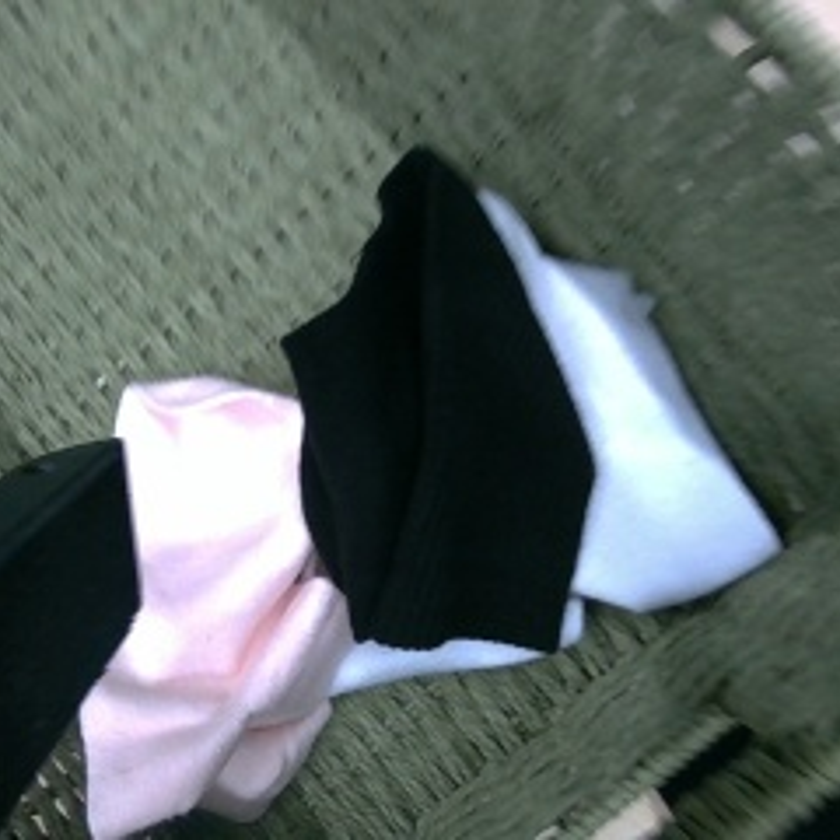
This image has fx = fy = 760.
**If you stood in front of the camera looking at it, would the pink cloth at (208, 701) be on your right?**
yes

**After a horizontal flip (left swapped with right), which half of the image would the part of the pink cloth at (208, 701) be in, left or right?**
right

